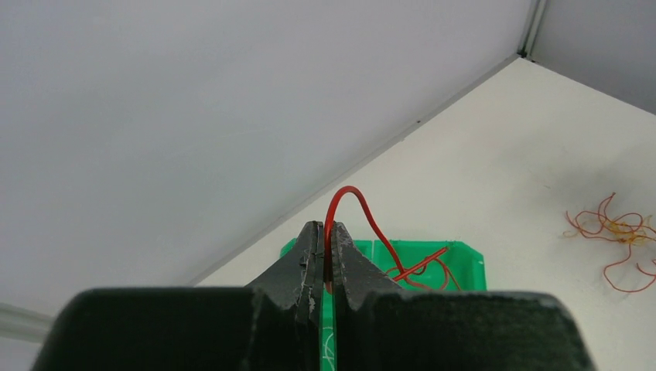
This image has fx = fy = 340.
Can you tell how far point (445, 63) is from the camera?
29.0 inches
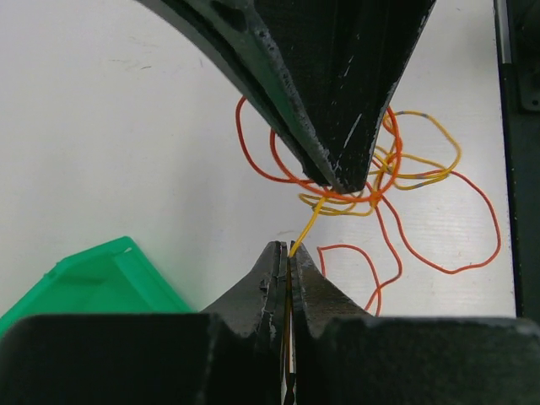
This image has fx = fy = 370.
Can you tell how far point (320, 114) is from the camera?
4.3 inches
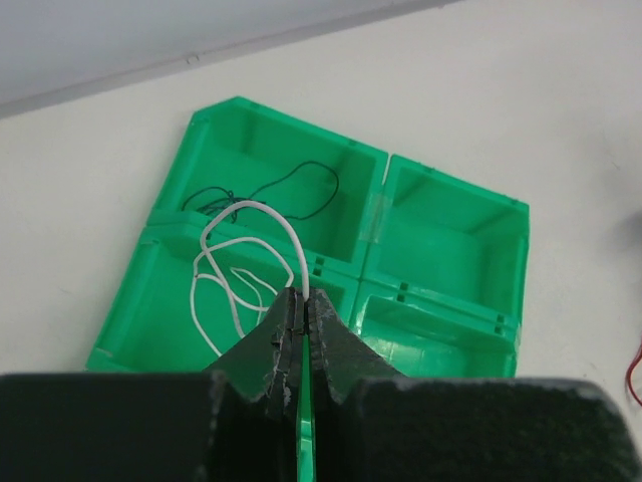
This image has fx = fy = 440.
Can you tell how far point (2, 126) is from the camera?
15.3 inches
